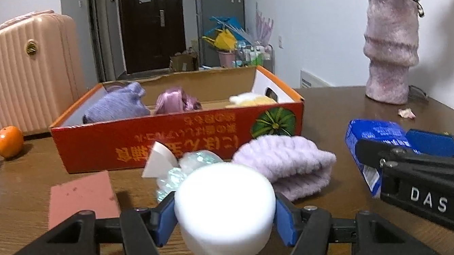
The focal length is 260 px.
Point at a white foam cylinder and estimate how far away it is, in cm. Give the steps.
Position in the image: (225, 207)
Edge pixels: (175, 213), (274, 213)
Apparent size = 274 - 175 = 99 px
Actual size ≈ 5.2 cm
Distance = focal length * actual size / apparent size = 260 * 5.2 / 99 = 13.7 cm
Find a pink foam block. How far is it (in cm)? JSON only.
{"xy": [84, 200], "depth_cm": 20.6}
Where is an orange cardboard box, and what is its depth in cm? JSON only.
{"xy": [174, 142], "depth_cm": 30.1}
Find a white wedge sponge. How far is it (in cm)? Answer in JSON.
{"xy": [159, 161], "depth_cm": 28.7}
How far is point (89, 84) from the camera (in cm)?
288.1
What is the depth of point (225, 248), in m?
0.116
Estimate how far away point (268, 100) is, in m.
0.337
